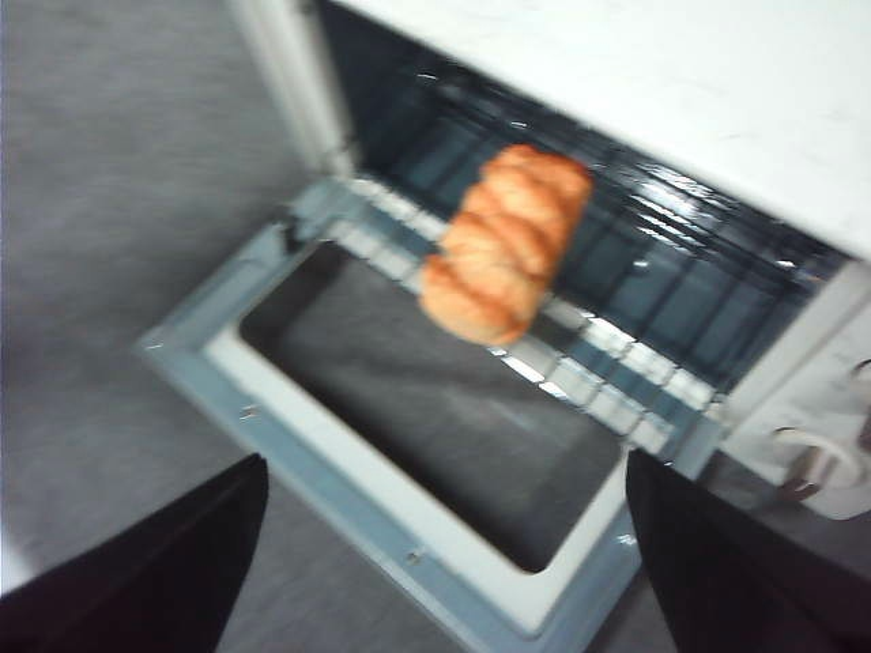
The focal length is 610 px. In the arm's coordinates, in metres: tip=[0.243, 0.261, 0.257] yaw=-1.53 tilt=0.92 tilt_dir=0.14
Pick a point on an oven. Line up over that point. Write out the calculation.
Oven: at (700, 327)
Where the gripper would land: (495, 601)
Error right in the picture ~ 0.125 m
Error up in the picture ~ 0.152 m
Picture right, in the arm's axes = (cos(yaw), sin(yaw)) = (cos(-1.53), sin(-1.53)) = (0.041, -0.999)
Picture up, in the arm's axes = (-sin(yaw), cos(yaw)) = (0.999, 0.041)
Move = error right * picture right + error up * picture up = 0.125 * (0.041, -0.999) + 0.152 * (0.999, 0.041) = (0.157, -0.119) m
New position = tip + move = (0.243, 0.261) + (0.157, -0.119) = (0.400, 0.142) m
Distance to move = sqrt(0.157**2 + (-0.119)**2) = 0.197 m
Lined up to begin with (within 0.02 m)? 0.197 >= 0.02, so no
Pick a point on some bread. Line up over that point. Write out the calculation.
Bread: at (504, 244)
Where the gripper would land: (495, 601)
Error right in the picture ~ 0.013 m
Error up in the picture ~ 0.138 m
Picture right, in the arm's axes = (cos(yaw), sin(yaw)) = (cos(-1.53), sin(-1.53)) = (0.041, -0.999)
Picture up, in the arm's axes = (-sin(yaw), cos(yaw)) = (0.999, 0.041)
Move = error right * picture right + error up * picture up = 0.013 * (0.041, -0.999) + 0.138 * (0.999, 0.041) = (0.138, -0.007) m
New position = tip + move = (0.243, 0.261) + (0.138, -0.007) = (0.381, 0.254) m
Distance to move = sqrt(0.138**2 + (-0.007)**2) = 0.138 m
Lined up to begin with (within 0.02 m)? 0.138 >= 0.02, so no
